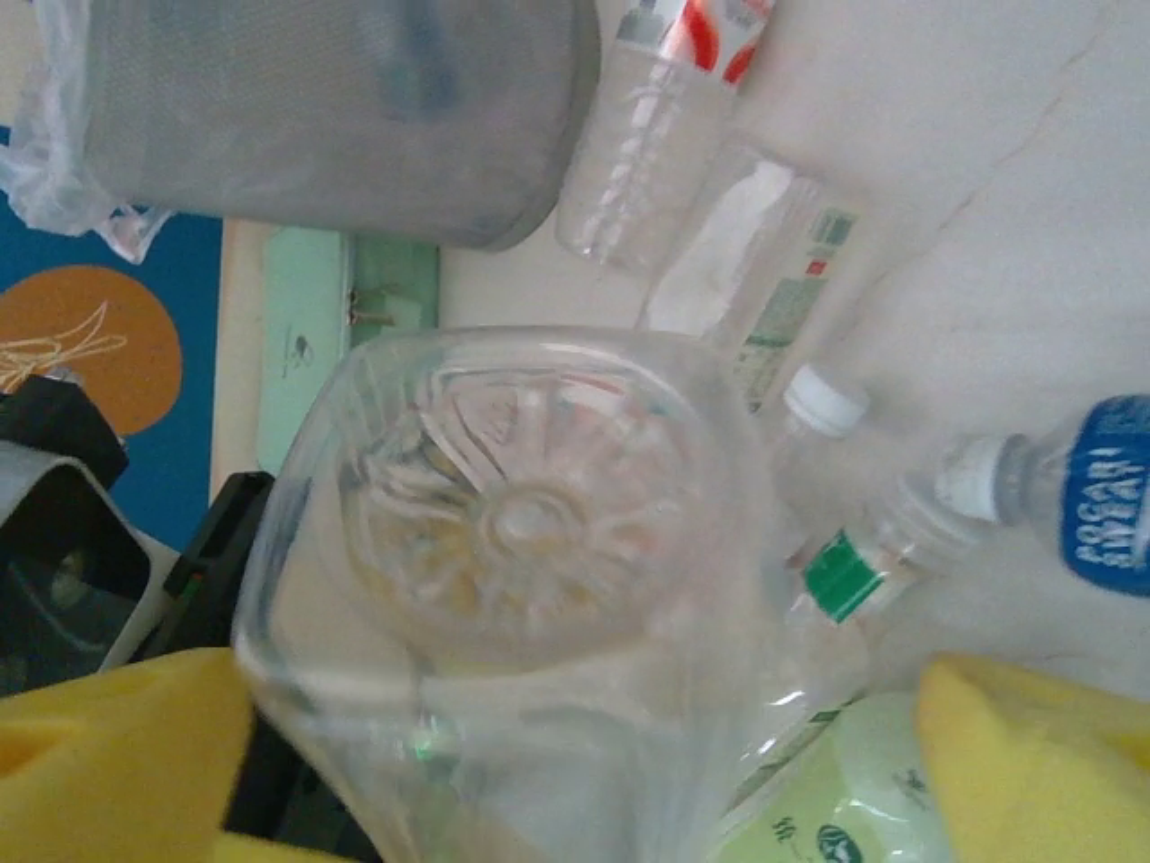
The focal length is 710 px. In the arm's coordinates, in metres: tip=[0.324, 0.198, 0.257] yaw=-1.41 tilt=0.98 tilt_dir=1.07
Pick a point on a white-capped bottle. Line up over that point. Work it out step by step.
White-capped bottle: pixel (1071, 484)
Going straight down, the gripper lands at: (1096, 557)
Gap right in the picture ~ 0.009 m (measured parallel to the ground, though from here the point appears left of the landing spot)
Gap up in the picture ~ 0.026 m
Picture right, in the arm's axes = (cos(yaw), sin(yaw)) = (cos(-1.41), sin(-1.41)) = (0.160, -0.987)
Picture up, in the arm's axes = (-sin(yaw), cos(yaw)) = (0.987, 0.160)
Move = gap right * picture right + gap up * picture up = 0.009 * (0.160, -0.987) + 0.026 * (0.987, 0.160) = (0.027, -0.005) m
New position = tip + move = (0.324, 0.198) + (0.027, -0.005) = (0.351, 0.193) m
Distance to move = sqrt(0.027**2 + (-0.005)**2) = 0.027 m
Lined up before the move (within 0.02 m)? 0.027 >= 0.02, so no
